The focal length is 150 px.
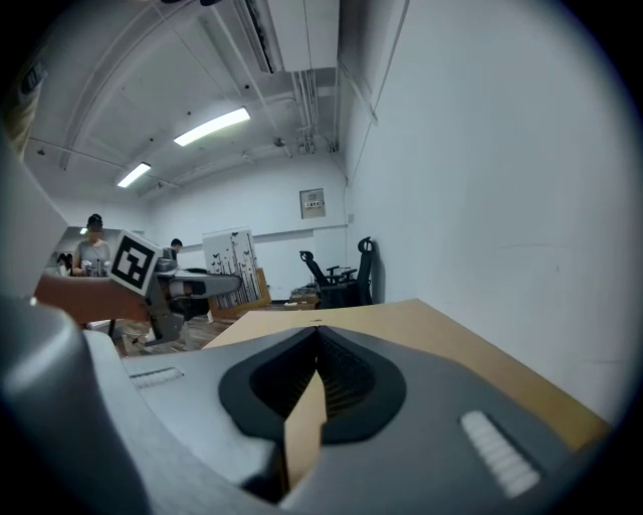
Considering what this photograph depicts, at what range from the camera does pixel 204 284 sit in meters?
0.18

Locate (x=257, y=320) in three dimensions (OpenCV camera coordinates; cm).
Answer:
(-31.3, 34.1, 71.9)

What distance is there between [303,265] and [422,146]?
2.54 meters

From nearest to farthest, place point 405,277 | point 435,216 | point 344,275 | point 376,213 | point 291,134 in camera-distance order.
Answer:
1. point 435,216
2. point 405,277
3. point 376,213
4. point 344,275
5. point 291,134

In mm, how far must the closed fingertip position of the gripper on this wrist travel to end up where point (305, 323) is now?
613

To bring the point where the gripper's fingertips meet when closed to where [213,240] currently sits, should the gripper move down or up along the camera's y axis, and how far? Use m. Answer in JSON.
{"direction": "up", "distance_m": 0.077}

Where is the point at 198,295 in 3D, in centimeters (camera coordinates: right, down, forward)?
(-16.9, 5.8, 17.8)

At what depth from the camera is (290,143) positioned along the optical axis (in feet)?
7.49

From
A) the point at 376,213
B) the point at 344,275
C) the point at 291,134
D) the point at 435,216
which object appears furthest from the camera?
the point at 291,134

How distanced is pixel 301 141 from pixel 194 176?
261.0 centimetres

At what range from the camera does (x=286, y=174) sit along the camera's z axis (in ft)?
8.80

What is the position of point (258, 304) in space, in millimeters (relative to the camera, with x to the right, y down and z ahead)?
(-103, 86, 246)

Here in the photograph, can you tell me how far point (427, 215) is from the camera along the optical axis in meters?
0.61

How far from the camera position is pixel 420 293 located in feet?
2.38

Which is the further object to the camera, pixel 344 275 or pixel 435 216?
pixel 344 275

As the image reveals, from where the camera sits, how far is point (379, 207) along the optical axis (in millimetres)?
1240

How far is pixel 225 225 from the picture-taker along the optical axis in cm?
285.7

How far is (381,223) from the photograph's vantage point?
1.25 meters

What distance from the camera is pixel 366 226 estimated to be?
5.752 feet

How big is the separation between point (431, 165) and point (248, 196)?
9.968ft

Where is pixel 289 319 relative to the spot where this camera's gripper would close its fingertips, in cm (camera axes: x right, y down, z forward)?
(-13.3, 26.9, 60.5)

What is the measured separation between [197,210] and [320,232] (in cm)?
290.1

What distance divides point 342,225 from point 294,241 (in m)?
0.92

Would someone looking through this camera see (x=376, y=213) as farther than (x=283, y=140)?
No

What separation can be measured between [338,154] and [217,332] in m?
3.58

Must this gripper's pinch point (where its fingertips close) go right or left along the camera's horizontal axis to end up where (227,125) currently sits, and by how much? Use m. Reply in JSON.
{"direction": "left", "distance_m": 1.123}

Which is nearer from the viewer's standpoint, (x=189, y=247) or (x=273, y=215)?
(x=273, y=215)
